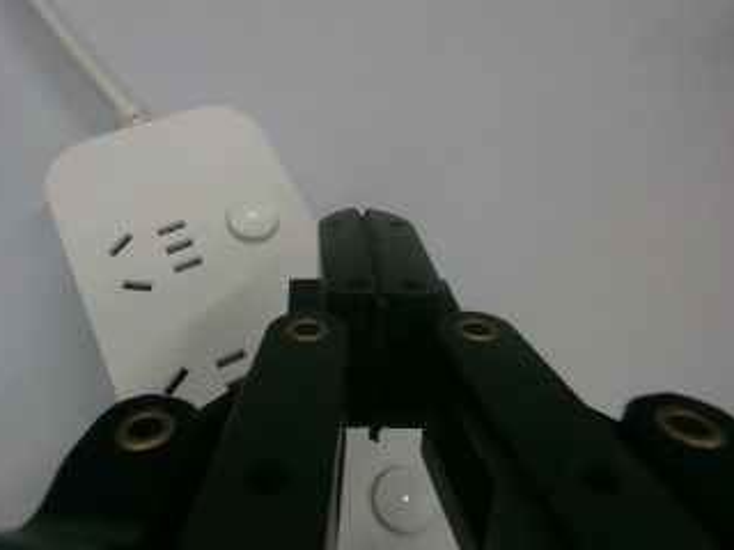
Tell me the distance between the camera and the round button at pixel (x=253, y=218). I need it in millimeters.
Seen from the camera, the round button at pixel (x=253, y=218) lies at a depth of 145 mm.

Distance from the round button at pixel (x=253, y=218) to the spot at pixel (x=647, y=475)? I need it in millimeters.
The vector from the spot at pixel (x=647, y=475) to the round button at pixel (x=253, y=218) has a length of 116 mm.

Guess how far the spot at pixel (x=721, y=415) is from the lens. I need it in millimeters.
The estimated depth of the spot at pixel (x=721, y=415) from the camera is 66 mm.

Find out if the spot at pixel (x=303, y=239) is farther than 80 mm from the camera
yes

Which is closer: the spot at pixel (x=647, y=475), the spot at pixel (x=631, y=370)?
Of the spot at pixel (x=647, y=475) and the spot at pixel (x=631, y=370), the shallower in depth is the spot at pixel (x=647, y=475).

